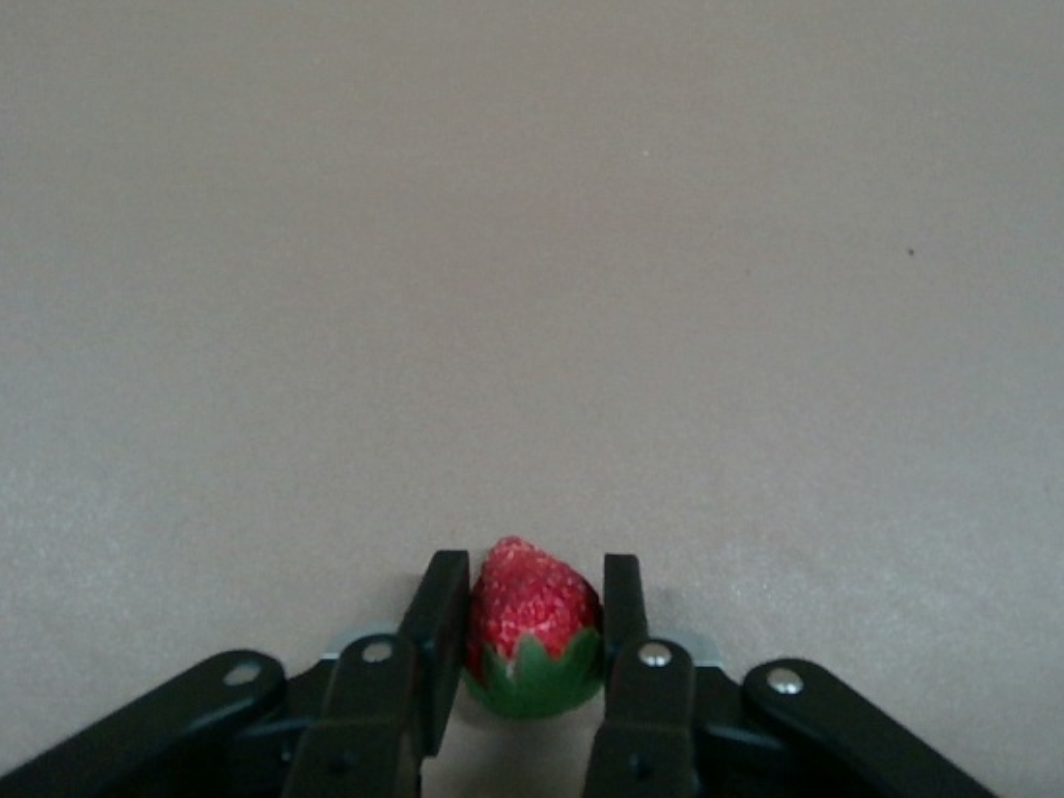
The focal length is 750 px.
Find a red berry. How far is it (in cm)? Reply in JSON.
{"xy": [533, 627], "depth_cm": 13.8}
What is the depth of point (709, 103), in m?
0.243
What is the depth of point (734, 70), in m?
0.251
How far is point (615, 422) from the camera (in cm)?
19.0
